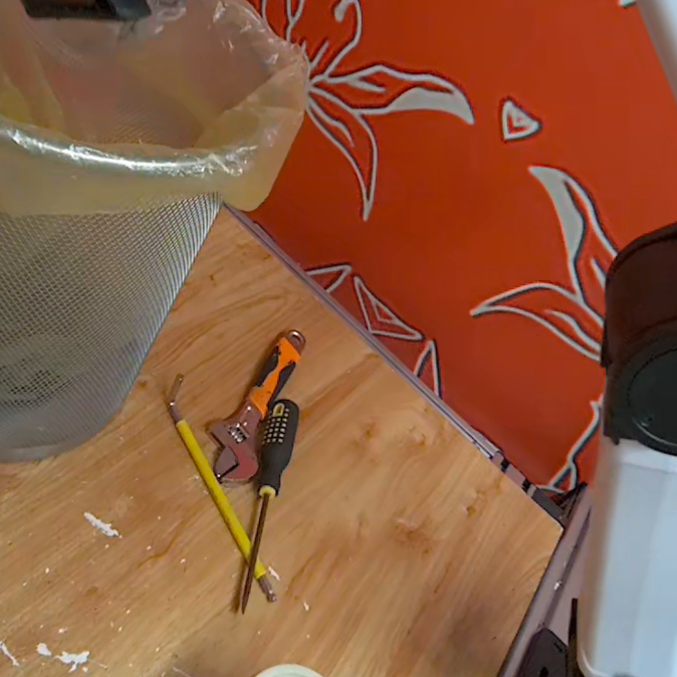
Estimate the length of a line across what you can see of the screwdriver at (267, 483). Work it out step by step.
Actual size ≈ 18.2 cm
Edges: (240, 612), (286, 399)
Size in the image = sqrt((286 - 240)^2 + (612 - 399)^2) = 218 px
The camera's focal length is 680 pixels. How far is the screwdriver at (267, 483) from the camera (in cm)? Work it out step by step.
Distance = focal length * actual size / size in the image = 680 * 18.2 / 218 = 56.8 cm
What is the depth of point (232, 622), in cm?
49.5
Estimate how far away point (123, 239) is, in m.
0.38
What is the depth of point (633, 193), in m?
0.64
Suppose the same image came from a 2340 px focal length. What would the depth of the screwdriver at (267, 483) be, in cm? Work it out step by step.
Distance = focal length * actual size / size in the image = 2340 * 18.2 / 218 = 195.4 cm
